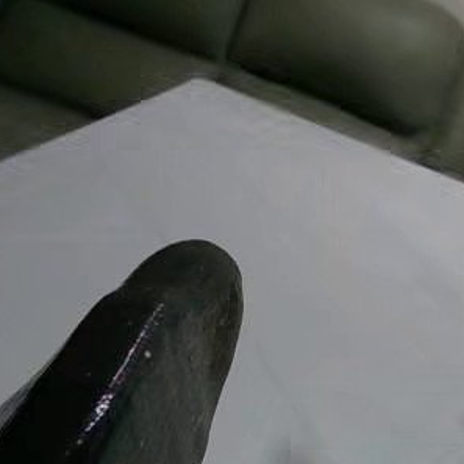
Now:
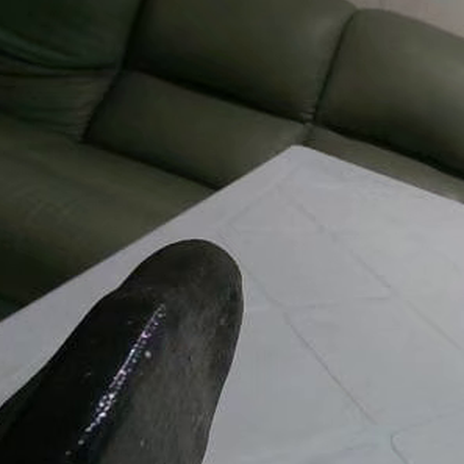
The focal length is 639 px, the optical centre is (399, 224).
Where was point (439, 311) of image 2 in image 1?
[337, 251]
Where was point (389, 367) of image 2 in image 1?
[277, 305]
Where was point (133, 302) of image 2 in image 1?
on the gripper
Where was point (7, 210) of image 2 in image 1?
out of view
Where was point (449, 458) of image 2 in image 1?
[330, 393]
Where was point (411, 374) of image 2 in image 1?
[299, 311]
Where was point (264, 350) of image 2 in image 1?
hidden
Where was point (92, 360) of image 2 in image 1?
on the gripper
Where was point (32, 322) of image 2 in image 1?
out of view
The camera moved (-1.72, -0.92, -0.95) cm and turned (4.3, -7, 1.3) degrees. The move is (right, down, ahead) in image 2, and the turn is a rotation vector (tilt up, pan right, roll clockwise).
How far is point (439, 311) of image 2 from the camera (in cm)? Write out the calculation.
Match in image 1: (337, 251)
Lens distortion: small
Without the rotation = (337, 251) rotated by (-4.3, 7, -1.3) degrees = (416, 300)
Shift in x = 416 - 439 = -23 px
Pixels from centre = 416 - 399 = 17 px
Depth = (focal length · move right - pixels from centre · move ahead) / shift = (639 · (-1.72) - 17 · (-0.95)) / (-23) = (-1099.08 - (-16.15)) / (-23) = -1082.93 / (-23) = 47.1 cm
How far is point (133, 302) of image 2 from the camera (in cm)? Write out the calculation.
Match in image 1: it moves with the camera, so can't triangulate
Estimated depth ≈ 7.5 cm
